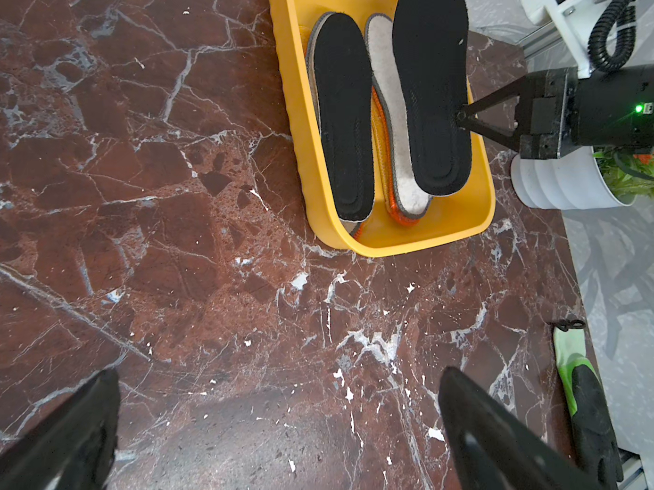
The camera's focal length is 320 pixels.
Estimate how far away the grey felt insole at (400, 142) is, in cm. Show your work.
Real size ≈ 25.7 cm
Edges: (372, 15), (417, 217)
Size in pixels = √((417 - 372)² + (217 - 15)²) = 207 px
Distance from the camera = focal length × real size / size in pixels = 320 × 25.7 / 207 = 39.7 cm
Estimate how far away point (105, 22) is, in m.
0.30
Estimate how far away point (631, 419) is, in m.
0.55
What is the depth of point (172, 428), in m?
0.26
